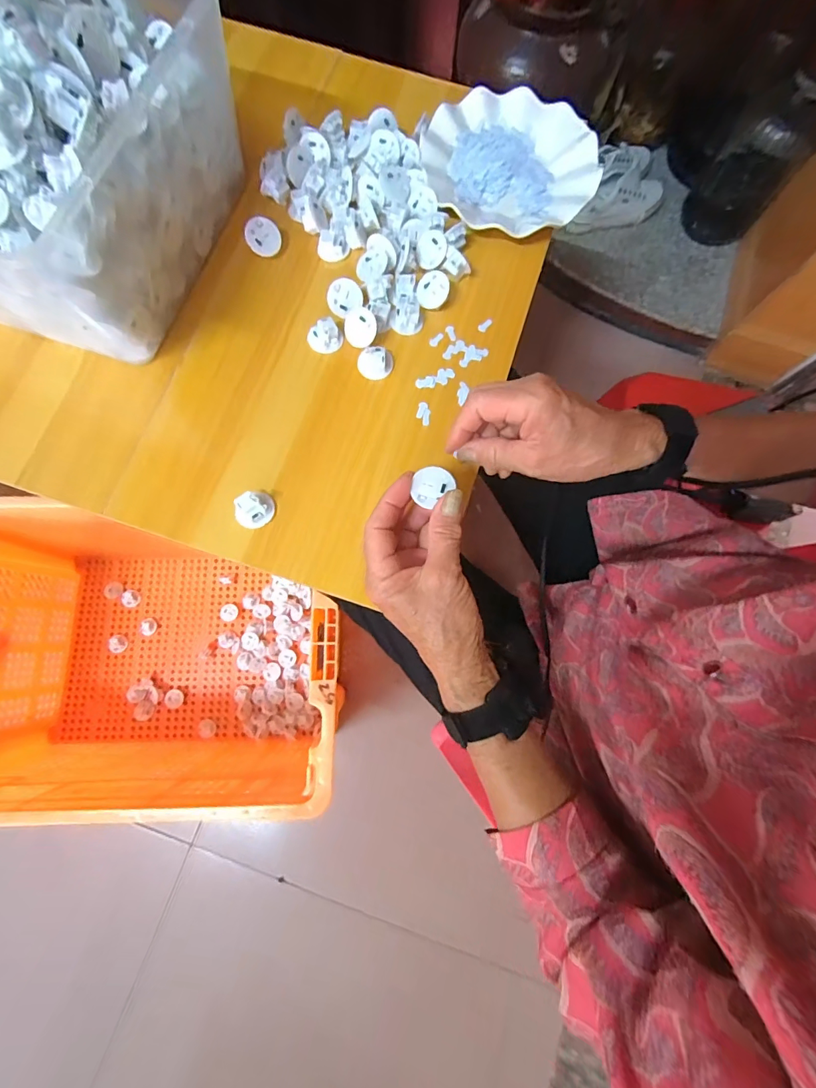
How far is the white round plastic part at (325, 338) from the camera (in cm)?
40.0
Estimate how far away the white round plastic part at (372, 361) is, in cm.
39.6
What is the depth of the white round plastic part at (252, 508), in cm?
35.8
